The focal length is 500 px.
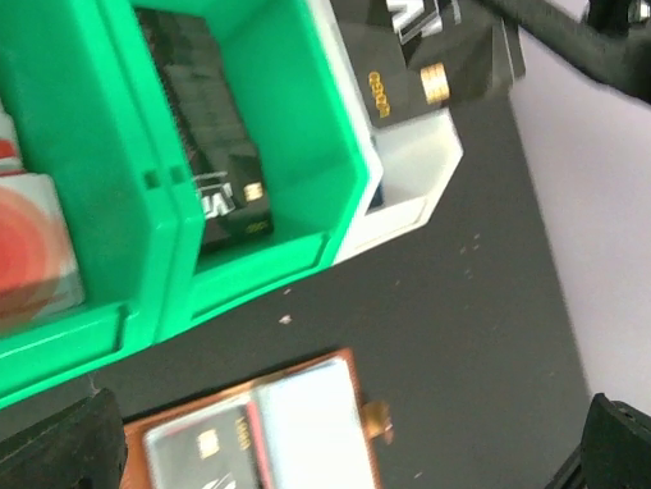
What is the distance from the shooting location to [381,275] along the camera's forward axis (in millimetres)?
389

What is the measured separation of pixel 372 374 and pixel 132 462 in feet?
0.581

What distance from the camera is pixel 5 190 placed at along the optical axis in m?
0.191

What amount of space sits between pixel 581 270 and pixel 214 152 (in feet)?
2.035

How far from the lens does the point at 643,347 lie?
668mm

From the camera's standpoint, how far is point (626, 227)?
675 millimetres

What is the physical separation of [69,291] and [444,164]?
25.7cm

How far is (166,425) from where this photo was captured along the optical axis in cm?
23.2

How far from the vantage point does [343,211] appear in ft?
0.902

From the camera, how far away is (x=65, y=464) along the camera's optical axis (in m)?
0.079

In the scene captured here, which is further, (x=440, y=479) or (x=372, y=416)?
(x=440, y=479)

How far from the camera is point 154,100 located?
18.4 cm

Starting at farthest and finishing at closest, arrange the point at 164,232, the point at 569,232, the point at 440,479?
the point at 569,232, the point at 440,479, the point at 164,232

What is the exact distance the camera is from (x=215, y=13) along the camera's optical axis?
0.297 metres

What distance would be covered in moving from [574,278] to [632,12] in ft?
2.109

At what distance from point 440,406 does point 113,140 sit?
32.5cm

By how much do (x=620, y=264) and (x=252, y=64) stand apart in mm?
612

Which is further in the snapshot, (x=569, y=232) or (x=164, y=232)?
(x=569, y=232)

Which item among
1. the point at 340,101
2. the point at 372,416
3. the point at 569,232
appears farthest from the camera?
the point at 569,232

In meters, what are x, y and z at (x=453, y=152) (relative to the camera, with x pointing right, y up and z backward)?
(0.091, 0.065, -0.358)

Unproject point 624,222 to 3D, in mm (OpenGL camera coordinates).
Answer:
(413, 31, -676)

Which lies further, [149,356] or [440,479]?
[440,479]

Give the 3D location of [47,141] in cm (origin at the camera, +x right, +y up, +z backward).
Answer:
(-10.8, 4.0, -20.2)
